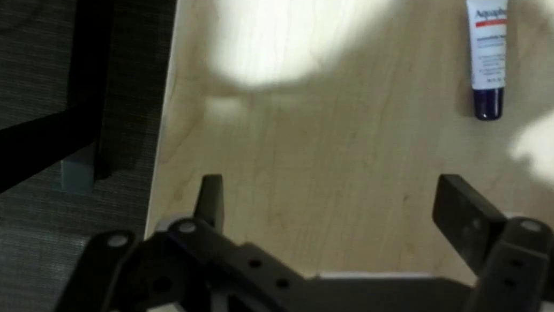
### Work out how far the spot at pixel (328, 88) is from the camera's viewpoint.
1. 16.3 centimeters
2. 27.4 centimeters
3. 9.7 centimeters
2. 27.4 centimeters

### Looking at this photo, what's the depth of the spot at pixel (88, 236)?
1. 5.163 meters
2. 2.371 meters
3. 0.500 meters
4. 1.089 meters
4. 1.089 meters

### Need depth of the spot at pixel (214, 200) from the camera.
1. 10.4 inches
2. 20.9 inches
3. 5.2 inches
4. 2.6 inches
3. 5.2 inches

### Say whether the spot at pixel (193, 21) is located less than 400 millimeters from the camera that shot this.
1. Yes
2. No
1. Yes

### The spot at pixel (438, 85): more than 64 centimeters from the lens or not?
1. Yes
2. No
2. No

